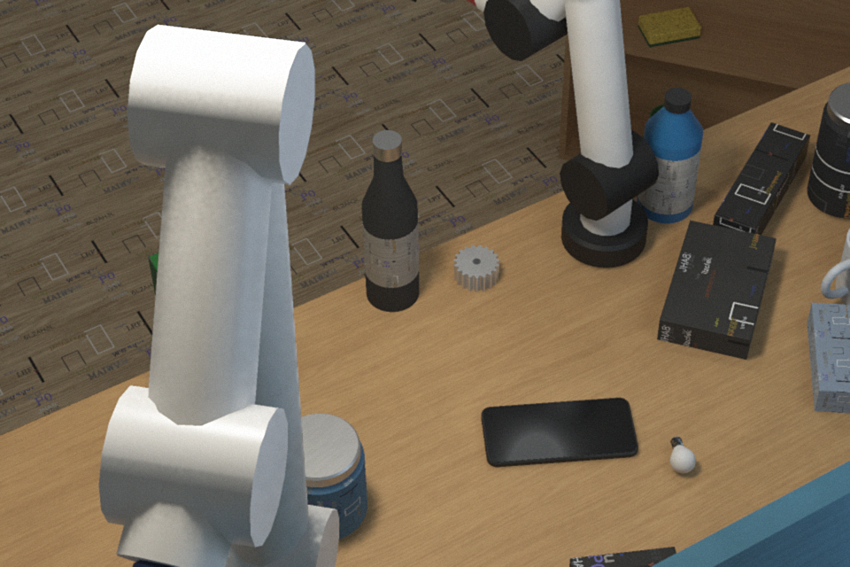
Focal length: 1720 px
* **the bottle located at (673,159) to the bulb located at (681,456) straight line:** 0.37m
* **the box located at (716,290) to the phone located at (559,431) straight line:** 0.25m
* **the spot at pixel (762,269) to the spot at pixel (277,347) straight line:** 0.79m
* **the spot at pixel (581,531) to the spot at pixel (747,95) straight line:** 1.82m
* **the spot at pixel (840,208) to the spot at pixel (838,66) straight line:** 1.21m
